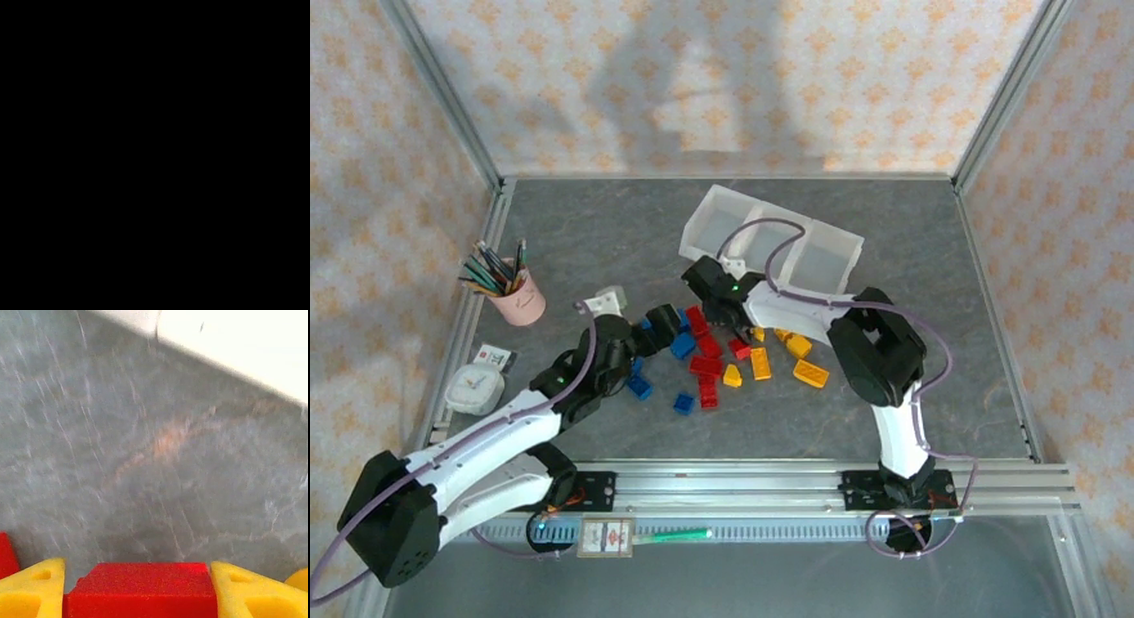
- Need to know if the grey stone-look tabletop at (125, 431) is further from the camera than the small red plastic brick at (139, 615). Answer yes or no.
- yes
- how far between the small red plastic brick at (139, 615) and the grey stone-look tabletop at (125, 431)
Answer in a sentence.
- Measured in 3D, the distance from the small red plastic brick at (139, 615) to the grey stone-look tabletop at (125, 431) is 85 mm.
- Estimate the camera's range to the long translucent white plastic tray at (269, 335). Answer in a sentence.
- As far as I can tell, the long translucent white plastic tray at (269, 335) is 103 mm from the camera.
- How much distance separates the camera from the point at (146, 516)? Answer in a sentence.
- The camera is separated from the point at (146, 516) by 138 mm.
